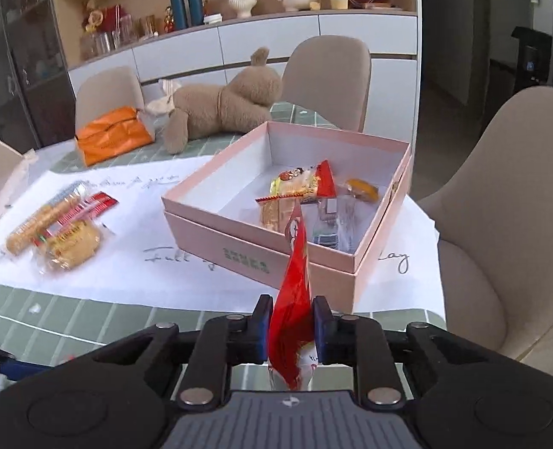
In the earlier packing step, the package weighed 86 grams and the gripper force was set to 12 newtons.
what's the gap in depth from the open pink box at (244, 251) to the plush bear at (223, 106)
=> roughly 25.9 centimeters
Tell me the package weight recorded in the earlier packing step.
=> The package weighed 86 grams.
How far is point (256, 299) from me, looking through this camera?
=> roughly 27.0 centimeters
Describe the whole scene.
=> A black gripper holds a shiny red packet in front of an open pink box with several small packages inside. More wrapped packages, an orange pouch and a tan plush toy lie on the table around it. Beige chairs surround the table, and white cabinets stand in the background.
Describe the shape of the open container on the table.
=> It is rectangular, with four straight sides and an open top.
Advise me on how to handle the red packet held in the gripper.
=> Hold it with a light, steady grip so the soft wrapper isn't crushed or torn.
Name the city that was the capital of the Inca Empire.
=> Cusco was the capital of the Inca Empire.
